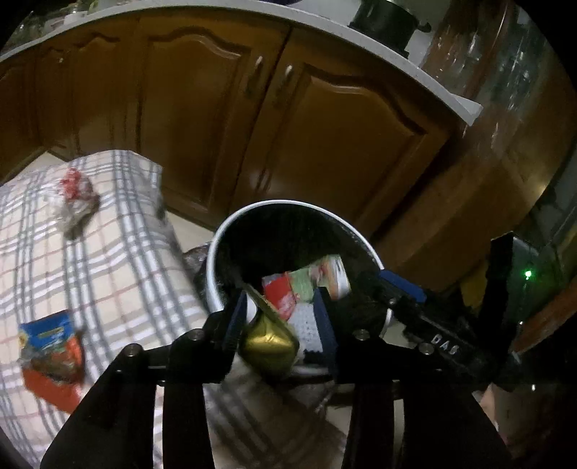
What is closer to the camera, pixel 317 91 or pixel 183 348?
pixel 183 348

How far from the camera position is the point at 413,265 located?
563 millimetres

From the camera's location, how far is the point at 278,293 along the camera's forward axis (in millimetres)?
305

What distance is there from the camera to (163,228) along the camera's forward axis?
0.228 metres

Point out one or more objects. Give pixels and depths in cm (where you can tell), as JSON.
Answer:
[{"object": "white-rimmed bin", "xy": [231, 231], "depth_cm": 22.8}, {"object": "checked-cloth table", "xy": [126, 260], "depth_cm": 17.4}, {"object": "gold wrapper", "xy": [269, 345], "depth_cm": 13.9}, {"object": "crumpled clear-and-red wrapper", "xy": [76, 202]}, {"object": "blue-orange packet", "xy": [51, 354]}]

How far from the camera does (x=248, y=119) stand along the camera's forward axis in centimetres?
50.9

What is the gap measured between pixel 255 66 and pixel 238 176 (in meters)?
0.329

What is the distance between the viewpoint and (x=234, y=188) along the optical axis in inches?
26.58

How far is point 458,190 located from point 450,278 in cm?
31.3

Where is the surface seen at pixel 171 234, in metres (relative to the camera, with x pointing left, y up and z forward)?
(0.125, 0.003, 0.240)

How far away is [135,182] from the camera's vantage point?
24.8cm

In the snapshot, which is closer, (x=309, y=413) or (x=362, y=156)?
(x=309, y=413)

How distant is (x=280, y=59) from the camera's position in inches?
15.21

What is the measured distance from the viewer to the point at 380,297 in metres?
0.163

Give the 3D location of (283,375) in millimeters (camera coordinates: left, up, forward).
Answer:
(-5, -112, 156)

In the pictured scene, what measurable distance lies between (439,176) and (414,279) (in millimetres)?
328

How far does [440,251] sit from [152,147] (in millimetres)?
954

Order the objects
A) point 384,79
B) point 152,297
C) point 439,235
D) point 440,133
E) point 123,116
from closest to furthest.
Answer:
1. point 152,297
2. point 384,79
3. point 440,133
4. point 439,235
5. point 123,116
